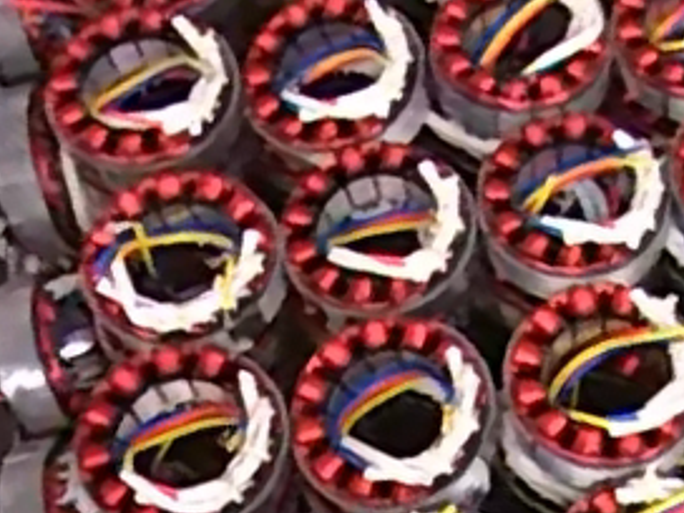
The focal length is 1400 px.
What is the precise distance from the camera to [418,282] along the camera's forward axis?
24.24 inches

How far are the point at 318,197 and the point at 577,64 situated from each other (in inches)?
5.43

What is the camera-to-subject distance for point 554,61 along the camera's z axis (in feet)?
2.18

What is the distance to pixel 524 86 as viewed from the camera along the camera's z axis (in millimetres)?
657

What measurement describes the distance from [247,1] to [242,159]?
9.2 centimetres

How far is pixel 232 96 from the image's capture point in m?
0.69

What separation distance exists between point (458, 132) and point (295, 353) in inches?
5.25

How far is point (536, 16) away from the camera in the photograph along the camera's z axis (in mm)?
690

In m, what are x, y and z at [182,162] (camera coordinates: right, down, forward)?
(-0.072, -0.043, 0.669)

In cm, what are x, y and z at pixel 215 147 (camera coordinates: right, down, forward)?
(-5.9, -5.2, 69.1)

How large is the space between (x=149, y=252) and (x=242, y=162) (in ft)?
0.24

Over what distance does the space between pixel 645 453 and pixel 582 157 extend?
0.15 m

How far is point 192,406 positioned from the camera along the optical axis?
24.99 inches

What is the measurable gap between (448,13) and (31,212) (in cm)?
22.6

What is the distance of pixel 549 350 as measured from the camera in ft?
1.95

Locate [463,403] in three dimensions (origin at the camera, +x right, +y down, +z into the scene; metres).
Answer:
(0.051, 0.061, 0.583)

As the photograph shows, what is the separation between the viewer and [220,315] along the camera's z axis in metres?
0.62

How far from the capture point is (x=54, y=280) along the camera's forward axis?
70.3 cm
